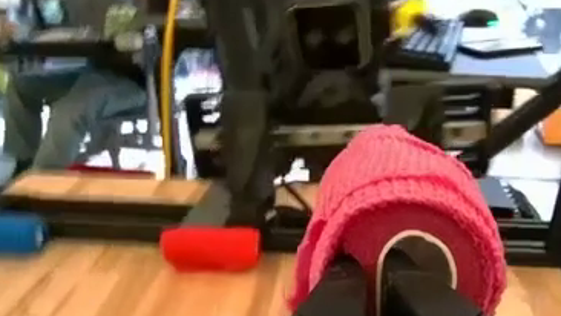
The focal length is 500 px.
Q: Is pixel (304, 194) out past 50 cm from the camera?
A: yes
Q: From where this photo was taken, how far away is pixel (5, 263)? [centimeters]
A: 60.3 cm
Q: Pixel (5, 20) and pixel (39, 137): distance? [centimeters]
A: 66.8 cm
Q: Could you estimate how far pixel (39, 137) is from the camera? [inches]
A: 105.9 in
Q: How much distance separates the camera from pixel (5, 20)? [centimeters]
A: 223.3 cm
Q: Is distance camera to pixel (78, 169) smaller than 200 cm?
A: no
